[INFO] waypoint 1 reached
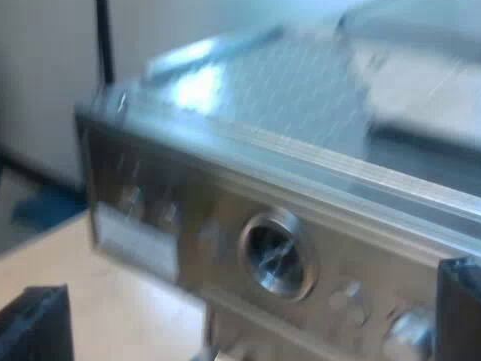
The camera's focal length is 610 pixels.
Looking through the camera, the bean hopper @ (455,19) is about 0.366 m away.
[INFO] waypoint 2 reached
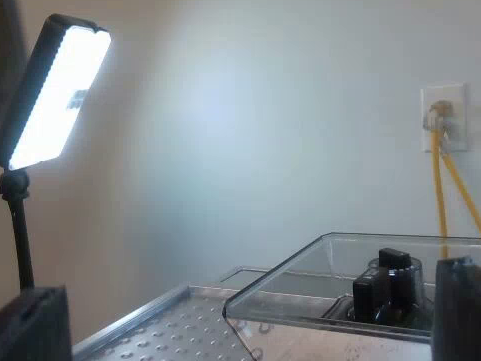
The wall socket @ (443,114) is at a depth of 1.117 m.
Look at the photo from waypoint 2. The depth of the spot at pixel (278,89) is 1.259 m.
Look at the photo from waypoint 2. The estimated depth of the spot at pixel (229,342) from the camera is 0.428 m.
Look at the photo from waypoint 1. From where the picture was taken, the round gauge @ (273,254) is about 0.299 m away.
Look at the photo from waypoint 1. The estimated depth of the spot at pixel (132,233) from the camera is 0.371 m.
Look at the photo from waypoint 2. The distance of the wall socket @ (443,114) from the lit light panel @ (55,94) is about 0.676 m.
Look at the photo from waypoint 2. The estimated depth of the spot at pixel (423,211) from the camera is 1.142 m.
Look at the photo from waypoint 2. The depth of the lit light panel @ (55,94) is 0.900 m.
